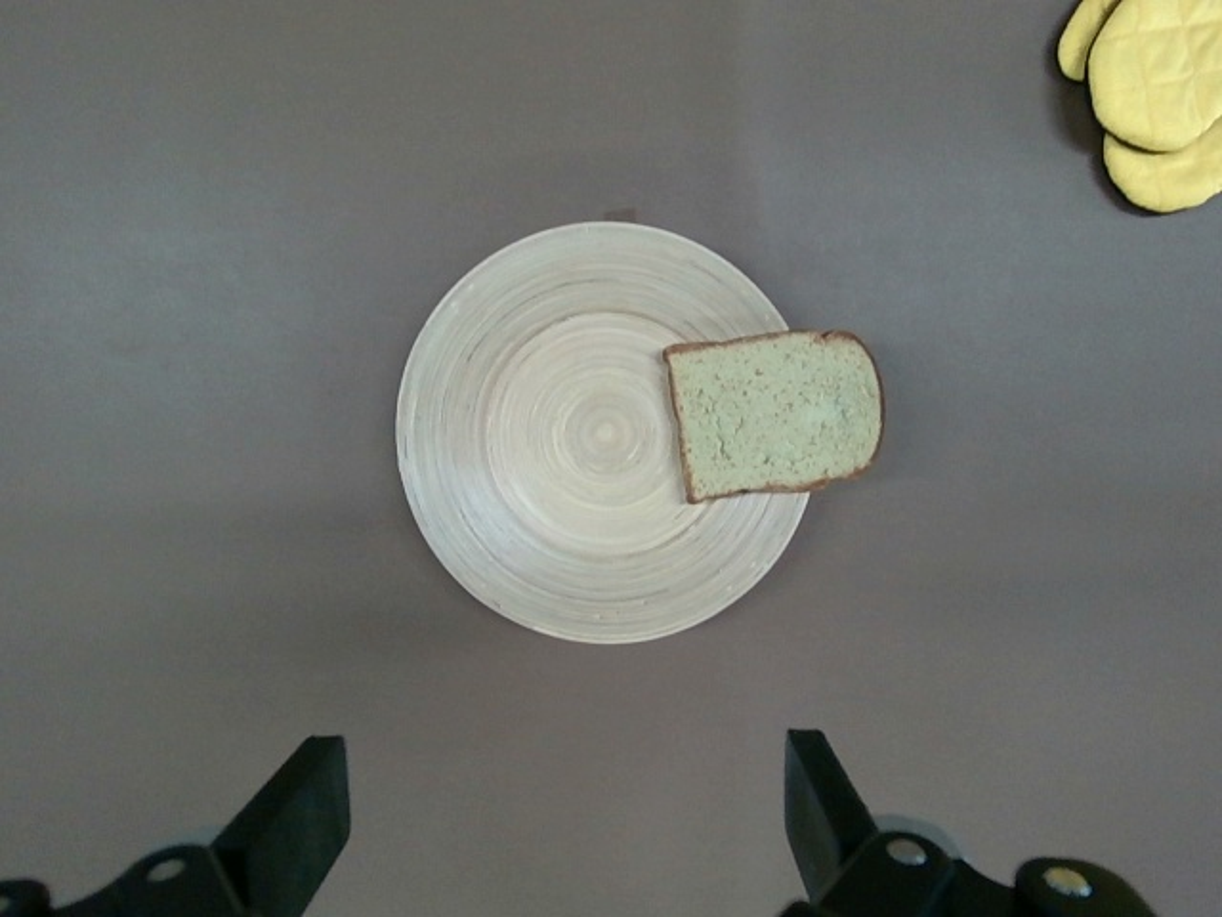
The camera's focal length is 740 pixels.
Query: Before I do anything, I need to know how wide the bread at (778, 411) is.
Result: About 0.139 meters across.
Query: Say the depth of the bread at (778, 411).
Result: That's 0.512 meters.
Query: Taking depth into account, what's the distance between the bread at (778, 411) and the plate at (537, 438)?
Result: It's about 0.179 meters.
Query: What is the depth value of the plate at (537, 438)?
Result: 0.561 meters.
